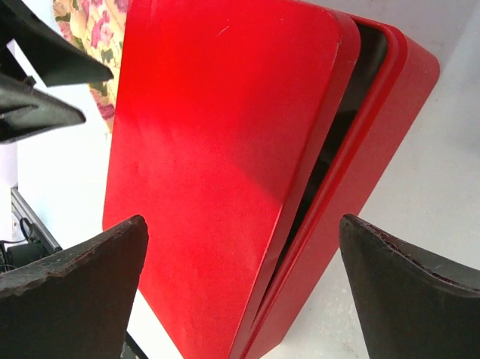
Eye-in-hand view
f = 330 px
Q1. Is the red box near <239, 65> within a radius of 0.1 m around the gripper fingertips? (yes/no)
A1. Yes

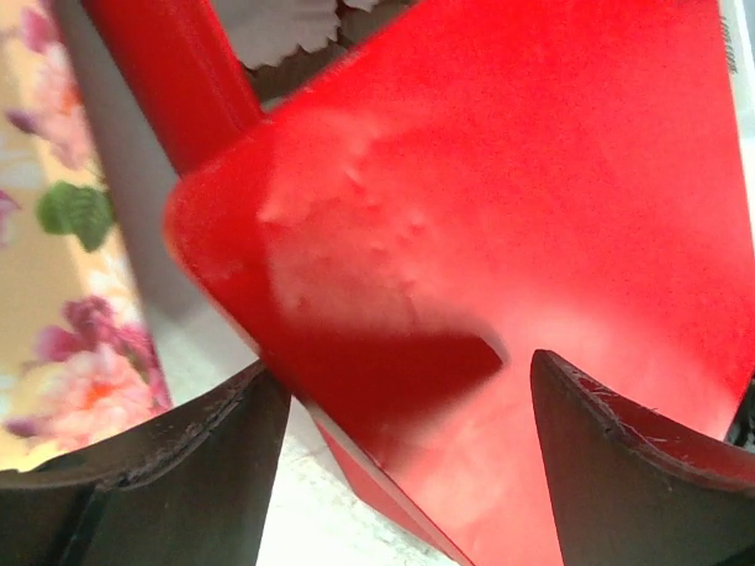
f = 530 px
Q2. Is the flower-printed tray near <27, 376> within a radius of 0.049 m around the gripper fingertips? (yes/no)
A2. No

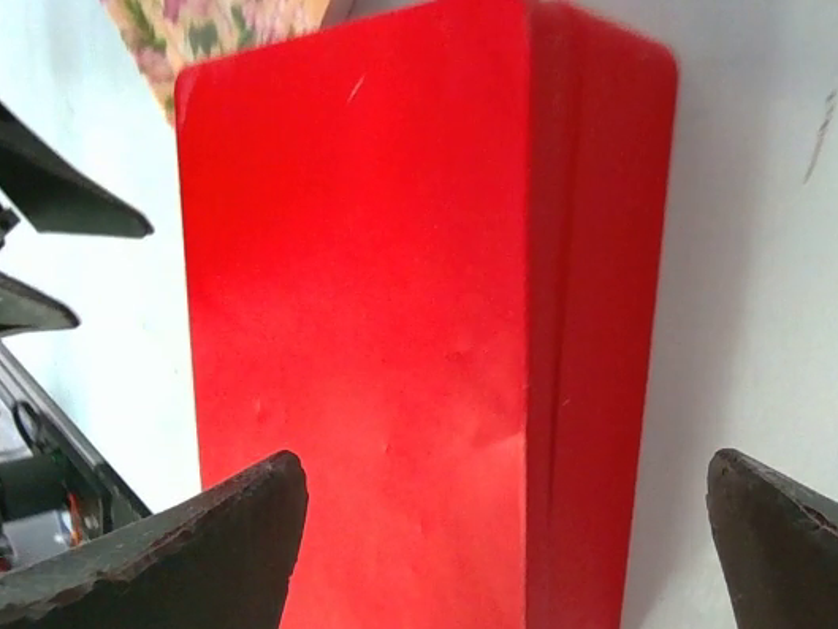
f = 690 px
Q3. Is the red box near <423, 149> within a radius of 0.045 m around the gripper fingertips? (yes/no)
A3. No

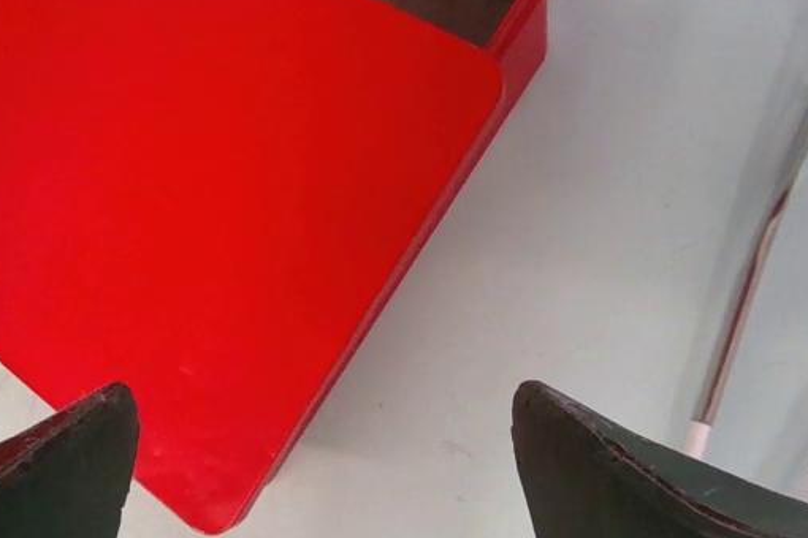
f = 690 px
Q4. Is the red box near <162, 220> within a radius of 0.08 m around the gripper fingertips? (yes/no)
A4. No

